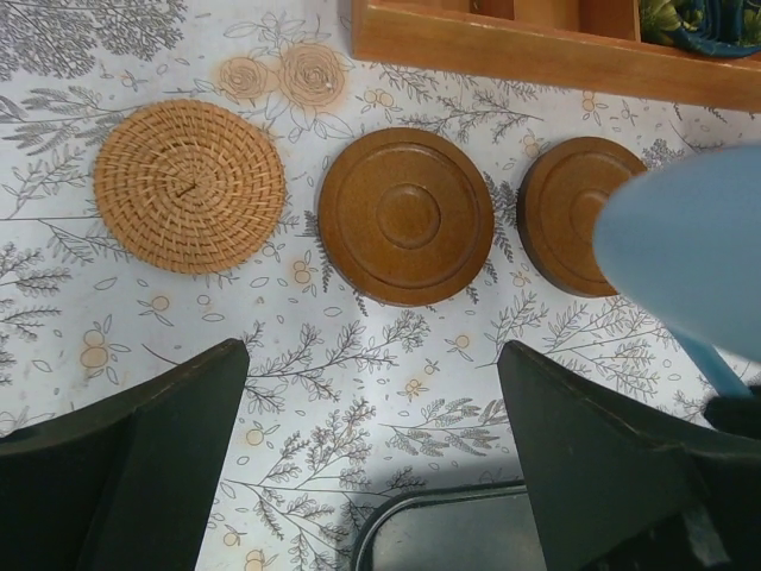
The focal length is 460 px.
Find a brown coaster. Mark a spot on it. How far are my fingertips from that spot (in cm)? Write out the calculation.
Where the fingertips would meet: at (371, 349), depth: about 14.9 cm
Brown coaster: at (406, 202), depth: about 28.2 cm
Forward = object depth - fingertip depth = 28.2 - 14.9 = 13.3 cm
Right of the fingertips: about 1.8 cm
Down from the fingertips: about -7.3 cm
Total distance = sqrt(forward^2 + right^2 + down^2) = sqrt(13.3^2 + 1.8^2 + (-7.3)^2) = 15.3 cm
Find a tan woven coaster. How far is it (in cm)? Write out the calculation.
Location: (192, 184)
Opposite edges: (101, 149), (275, 224)
Apparent size = sqrt((275 - 101)^2 + (224 - 149)^2) = 189 px
True size: about 9.8 cm
Distance = focal length * true size / apparent size = 460 * 9.8 / 189 = 23.9 cm
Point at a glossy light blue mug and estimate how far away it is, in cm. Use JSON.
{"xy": [678, 232], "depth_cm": 17.4}
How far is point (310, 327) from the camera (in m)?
0.27
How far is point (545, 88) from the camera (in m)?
0.32
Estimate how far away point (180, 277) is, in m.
0.25
